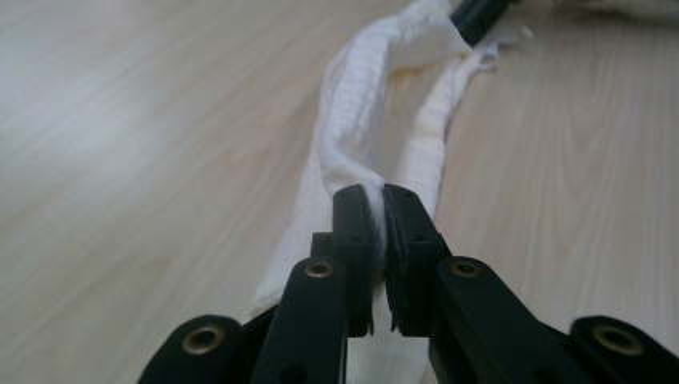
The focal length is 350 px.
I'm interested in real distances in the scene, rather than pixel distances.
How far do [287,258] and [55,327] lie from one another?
0.341 ft

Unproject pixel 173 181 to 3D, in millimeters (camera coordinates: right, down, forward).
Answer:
(-94, -6, 196)

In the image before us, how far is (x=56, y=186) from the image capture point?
193 millimetres

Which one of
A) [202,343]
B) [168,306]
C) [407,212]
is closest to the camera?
[202,343]

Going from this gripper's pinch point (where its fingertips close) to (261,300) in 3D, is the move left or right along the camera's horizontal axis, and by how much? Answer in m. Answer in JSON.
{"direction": "left", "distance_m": 0.045}

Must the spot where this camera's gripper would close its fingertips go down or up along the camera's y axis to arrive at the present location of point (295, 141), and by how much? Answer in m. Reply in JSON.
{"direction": "up", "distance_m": 0.039}

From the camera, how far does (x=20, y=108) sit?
0.23m

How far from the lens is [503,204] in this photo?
191 millimetres

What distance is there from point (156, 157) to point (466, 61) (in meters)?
0.22

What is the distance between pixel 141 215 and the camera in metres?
0.18

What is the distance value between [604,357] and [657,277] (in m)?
0.16

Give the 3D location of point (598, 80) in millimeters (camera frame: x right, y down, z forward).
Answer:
(191, -82, 254)

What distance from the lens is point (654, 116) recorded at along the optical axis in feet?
0.77

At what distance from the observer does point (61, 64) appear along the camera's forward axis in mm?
258

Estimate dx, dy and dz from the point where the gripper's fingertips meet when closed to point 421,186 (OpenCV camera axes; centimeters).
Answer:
(3.6, -1.1, 8.1)

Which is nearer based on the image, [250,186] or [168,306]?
[168,306]

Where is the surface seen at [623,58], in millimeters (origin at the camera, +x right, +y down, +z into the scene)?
(223, -106, 271)

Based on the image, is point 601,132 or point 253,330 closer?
point 253,330

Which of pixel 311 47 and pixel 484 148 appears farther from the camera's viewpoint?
pixel 311 47

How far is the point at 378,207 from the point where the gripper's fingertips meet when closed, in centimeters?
1.2

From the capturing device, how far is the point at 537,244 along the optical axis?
0.581 feet

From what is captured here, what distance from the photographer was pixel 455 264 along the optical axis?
7.2 centimetres

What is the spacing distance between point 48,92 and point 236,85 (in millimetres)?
129

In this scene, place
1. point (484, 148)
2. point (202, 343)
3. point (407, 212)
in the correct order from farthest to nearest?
1. point (484, 148)
2. point (407, 212)
3. point (202, 343)

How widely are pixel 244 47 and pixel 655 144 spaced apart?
0.29 m

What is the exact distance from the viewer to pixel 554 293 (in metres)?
0.16

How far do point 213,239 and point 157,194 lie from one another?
46mm
